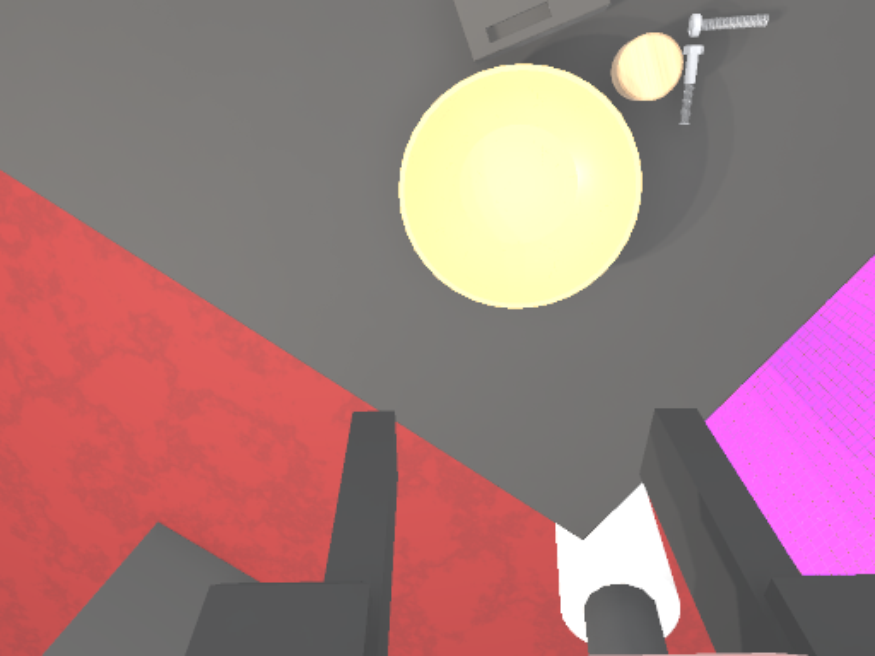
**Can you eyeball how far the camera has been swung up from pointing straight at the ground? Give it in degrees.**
Approximately 23 deg.

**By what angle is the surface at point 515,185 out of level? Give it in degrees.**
Approximately 0 deg.

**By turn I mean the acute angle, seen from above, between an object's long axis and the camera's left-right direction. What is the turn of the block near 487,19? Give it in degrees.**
Approximately 21 deg.

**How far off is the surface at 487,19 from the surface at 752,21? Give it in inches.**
Approximately 6 inches.

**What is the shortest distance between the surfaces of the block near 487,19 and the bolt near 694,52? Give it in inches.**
Approximately 2 inches.

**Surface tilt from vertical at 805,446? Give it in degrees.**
Approximately 0 deg.

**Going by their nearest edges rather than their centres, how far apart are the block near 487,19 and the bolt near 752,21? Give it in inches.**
Approximately 2 inches.

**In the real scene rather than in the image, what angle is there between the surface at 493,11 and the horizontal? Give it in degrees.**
Approximately 1 deg.

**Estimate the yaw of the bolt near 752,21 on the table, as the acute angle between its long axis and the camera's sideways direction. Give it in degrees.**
Approximately 3 deg.

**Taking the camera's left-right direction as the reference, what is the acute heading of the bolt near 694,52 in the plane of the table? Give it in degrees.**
Approximately 89 deg.

